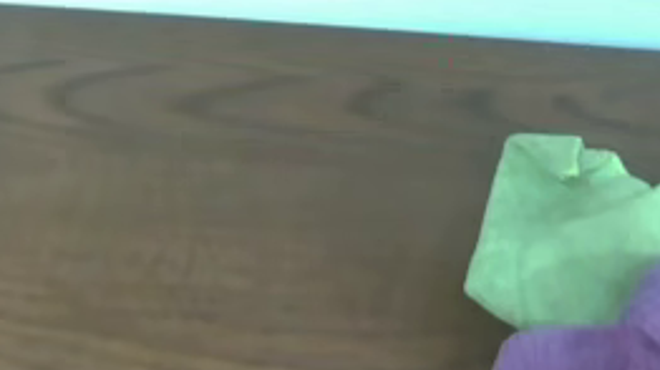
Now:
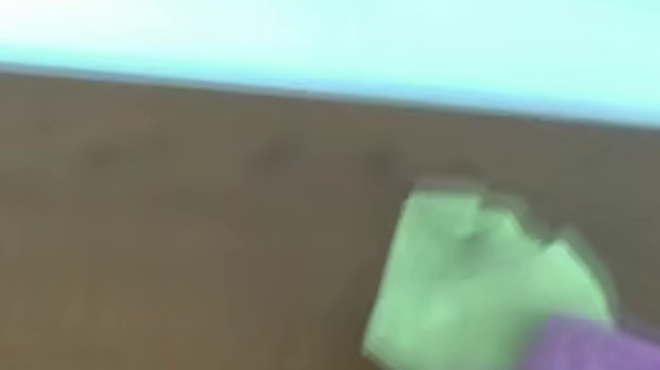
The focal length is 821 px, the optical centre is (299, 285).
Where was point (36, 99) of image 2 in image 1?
[136, 42]
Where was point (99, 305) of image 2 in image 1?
[203, 246]
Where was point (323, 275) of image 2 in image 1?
[423, 216]
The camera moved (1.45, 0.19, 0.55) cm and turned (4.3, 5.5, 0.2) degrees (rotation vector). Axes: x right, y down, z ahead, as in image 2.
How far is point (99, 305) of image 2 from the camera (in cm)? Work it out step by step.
Same point in image 1: (203, 246)
Lens distortion: small
With the camera's turn undone = (203, 246) rotated by (-4.3, -5.5, -0.2) degrees = (122, 308)
Disparity in x = 122 - 99 = 23 px
Pixels from centre = 122 - 299 = -177 px
Depth = (focal length · move right - pixels from centre · move ahead) / disparity = (821 · 1.45 - (-177) · 0.55) / 23 = (1190.45 - (-97.35)) / 23 = 1287.8 / 23 = 56.0 cm
